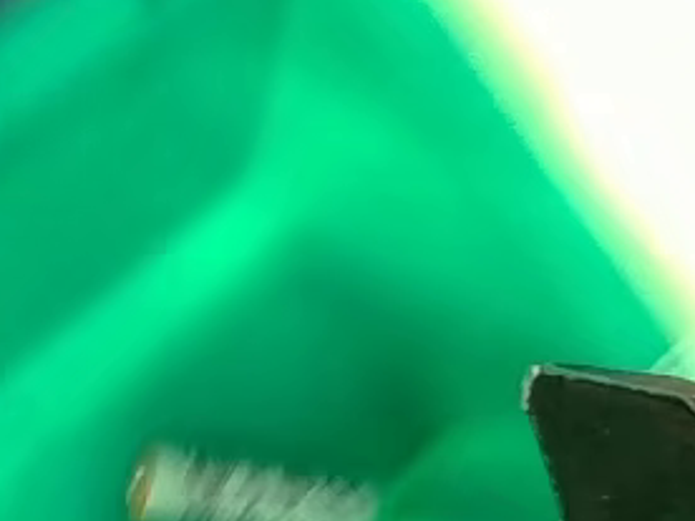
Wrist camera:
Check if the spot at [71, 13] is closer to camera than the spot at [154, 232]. yes
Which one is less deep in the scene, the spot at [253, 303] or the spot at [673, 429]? In the depth comparison of the spot at [253, 303] and the spot at [673, 429], the closer one is the spot at [673, 429].
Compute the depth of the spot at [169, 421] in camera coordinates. In camera coordinates, the spot at [169, 421] has a depth of 19.6 cm.
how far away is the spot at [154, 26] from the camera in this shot Seen from the camera, the spot at [154, 26] lies at a depth of 15.2 cm.
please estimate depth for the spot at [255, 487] Looking through the camera, the spot at [255, 487] is about 20.1 cm away.
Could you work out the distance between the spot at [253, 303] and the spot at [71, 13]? The straight-line distance between the spot at [253, 303] and the spot at [71, 13] is 8.4 cm.
